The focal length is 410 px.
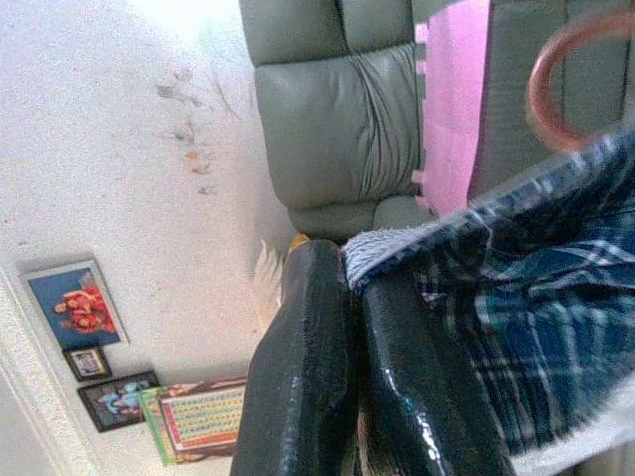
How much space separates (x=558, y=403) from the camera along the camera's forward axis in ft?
0.311

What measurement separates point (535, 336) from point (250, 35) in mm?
1156

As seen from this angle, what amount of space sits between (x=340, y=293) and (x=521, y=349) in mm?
54

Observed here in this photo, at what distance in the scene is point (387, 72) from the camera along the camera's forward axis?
1108 millimetres

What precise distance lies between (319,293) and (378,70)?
1.150m

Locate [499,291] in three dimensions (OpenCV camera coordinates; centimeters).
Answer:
(4.4, 1.3, 9.8)

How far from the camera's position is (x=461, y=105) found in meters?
0.877

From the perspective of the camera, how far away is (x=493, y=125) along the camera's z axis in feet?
2.682

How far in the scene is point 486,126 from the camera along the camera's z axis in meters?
0.823

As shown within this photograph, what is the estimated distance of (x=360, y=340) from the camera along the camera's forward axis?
0.069m

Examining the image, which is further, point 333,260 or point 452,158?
point 452,158

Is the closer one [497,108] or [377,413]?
[377,413]

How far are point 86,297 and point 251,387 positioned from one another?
60.74 inches

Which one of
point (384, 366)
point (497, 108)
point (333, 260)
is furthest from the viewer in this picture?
point (497, 108)

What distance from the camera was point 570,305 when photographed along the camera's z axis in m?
0.099

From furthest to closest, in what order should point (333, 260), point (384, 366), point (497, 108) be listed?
point (497, 108) → point (333, 260) → point (384, 366)

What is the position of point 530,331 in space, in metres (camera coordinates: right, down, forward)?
(0.051, 0.022, 0.097)

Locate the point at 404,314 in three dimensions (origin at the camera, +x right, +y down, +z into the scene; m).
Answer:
(0.014, 0.012, 0.065)

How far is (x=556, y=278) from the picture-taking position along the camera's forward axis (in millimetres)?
99

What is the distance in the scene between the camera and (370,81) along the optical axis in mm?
1114

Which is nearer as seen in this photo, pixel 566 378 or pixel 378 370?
pixel 378 370
